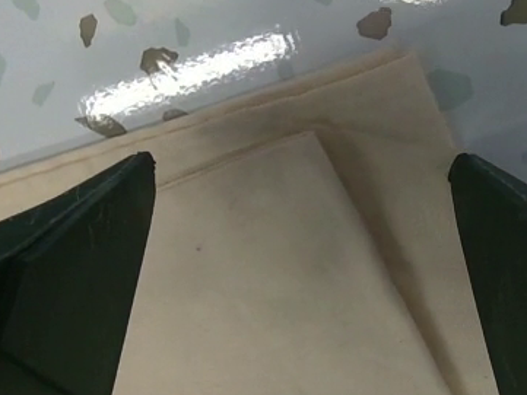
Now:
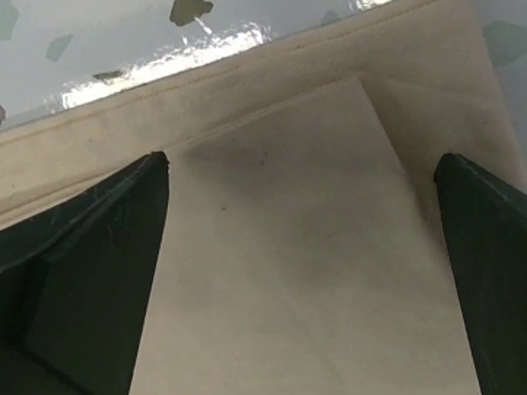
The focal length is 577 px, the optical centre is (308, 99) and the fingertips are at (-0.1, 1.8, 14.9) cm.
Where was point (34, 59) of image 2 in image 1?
[21, 103]
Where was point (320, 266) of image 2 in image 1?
[289, 303]
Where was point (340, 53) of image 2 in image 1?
[299, 109]
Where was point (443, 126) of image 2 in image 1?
[394, 175]
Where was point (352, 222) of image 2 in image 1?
[316, 264]
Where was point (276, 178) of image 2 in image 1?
[245, 223]
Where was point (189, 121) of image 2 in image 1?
[165, 168]
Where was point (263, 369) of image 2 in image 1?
out of view
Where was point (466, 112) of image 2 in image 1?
[416, 162]
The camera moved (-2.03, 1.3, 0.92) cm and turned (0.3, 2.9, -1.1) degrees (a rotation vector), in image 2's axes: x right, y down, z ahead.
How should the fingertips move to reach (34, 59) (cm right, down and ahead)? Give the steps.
In image 1: (21, 103)
Lens distortion: small
Corrected for the turn = (21, 103) rotated by (-0.3, -2.9, 1.1) degrees = (-16, 100)
Shift in x = -16 − 34 = -50 px
Pixels from centre = -16 − 308 = -324 px
Depth = (focal length × move right − pixels from centre × move ahead) / shift = (577 × (-2.03) − (-324) × 0.92) / (-50) = (-1171.31 − (-298.08)) / (-50) = -873.23 / (-50) = 17.5 cm
Right of the camera = (x − centre x) × depth / focal length = (34 − 308) × 17.5 / 577 = -8.3 cm
Down from the camera = (y − centre y) × depth / focal length = (59 − 99) × 17.5 / 577 = -1.2 cm
From the fingertips = (right, down, depth) − fingertips = (-8.3, -1.2, 17.5) − (-0.1, 1.8, 14.9) = (-8.2, -3.0, 2.6) cm
Would the fingertips close on that exact spot? no
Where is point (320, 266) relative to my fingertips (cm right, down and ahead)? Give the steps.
In image 1: (289, 303)
Lens distortion: small
Corrected for the turn = (289, 303) rotated by (-0.3, -2.9, 1.1) degrees = (256, 306)
Shift in x = 256 − 320 = -64 px
Pixels from centre = 256 − 308 = -52 px
Depth = (focal length × move right − pixels from centre × move ahead) / shift = (577 × (-2.03) − (-52) × 0.92) / (-64) = (-1171.31 − (-47.84)) / (-64) = -1123.47 / (-64) = 17.6 cm
Right of the camera = (x − centre x) × depth / focal length = (320 − 308) × 17.6 / 577 = 0.4 cm
Down from the camera = (y − centre y) × depth / focal length = (266 − 99) × 17.6 / 577 = 5.1 cm
From the fingertips = (right, down, depth) − fingertips = (0.4, 5.1, 17.6) − (-0.1, 1.8, 14.9) = (0.5, 3.3, 2.7) cm
Would the fingertips close on that exact spot? no
